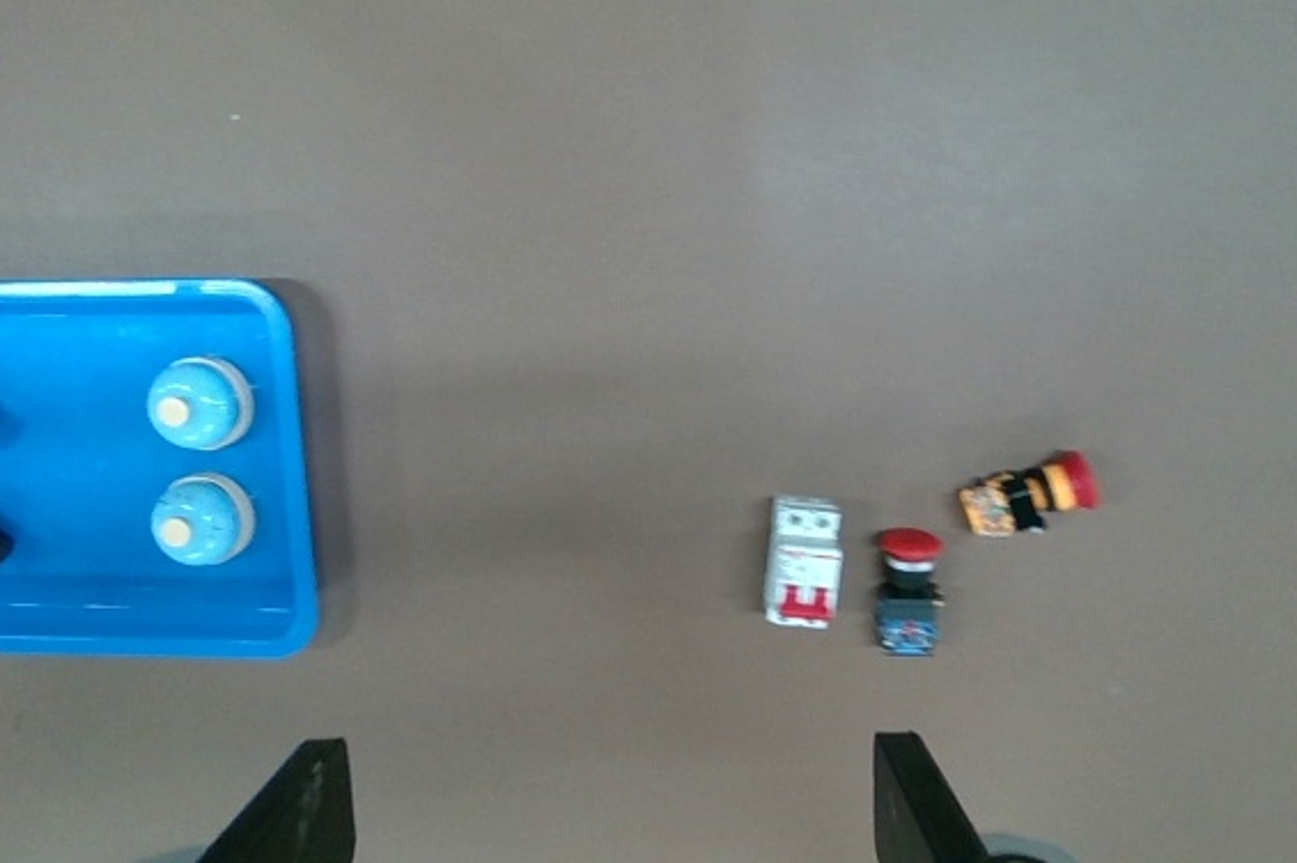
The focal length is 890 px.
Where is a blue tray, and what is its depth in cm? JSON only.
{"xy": [60, 361], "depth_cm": 62.0}
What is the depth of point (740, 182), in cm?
55.8
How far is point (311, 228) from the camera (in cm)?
58.8
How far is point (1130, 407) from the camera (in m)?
0.562
